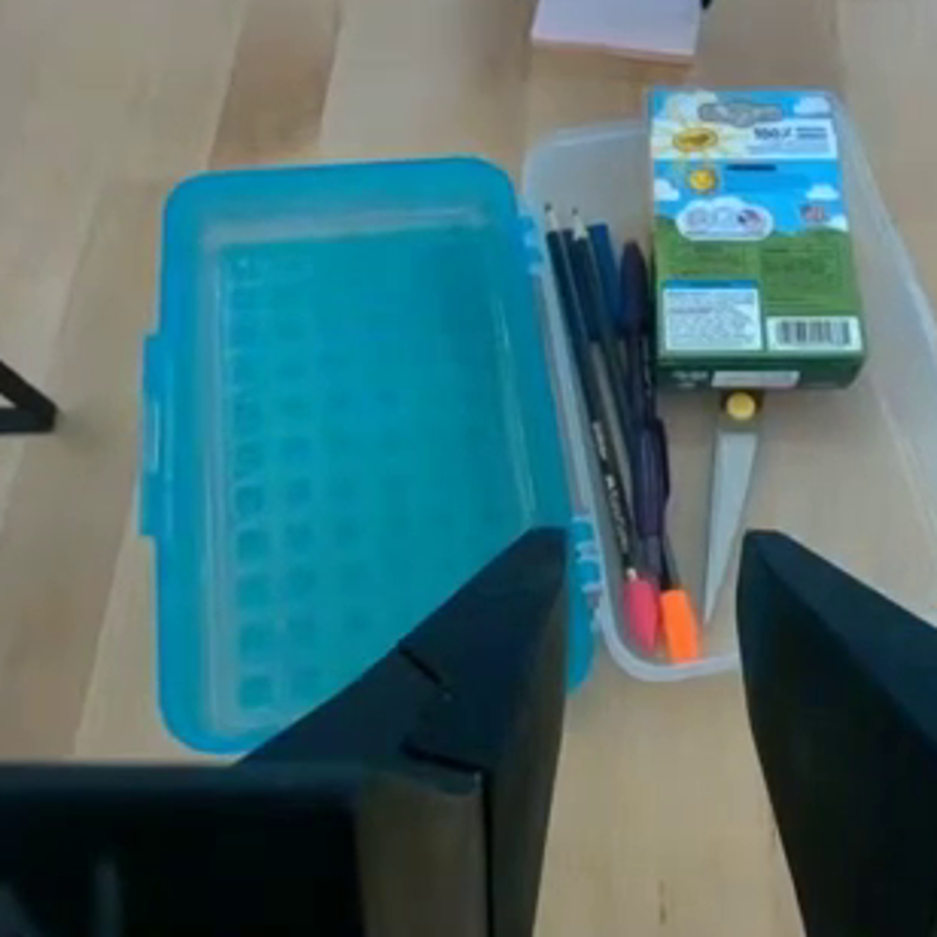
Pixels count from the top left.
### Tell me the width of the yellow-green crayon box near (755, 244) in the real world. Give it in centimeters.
Approximately 7.2 cm.

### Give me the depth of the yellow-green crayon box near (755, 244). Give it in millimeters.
The camera is 358 mm from the yellow-green crayon box near (755, 244).

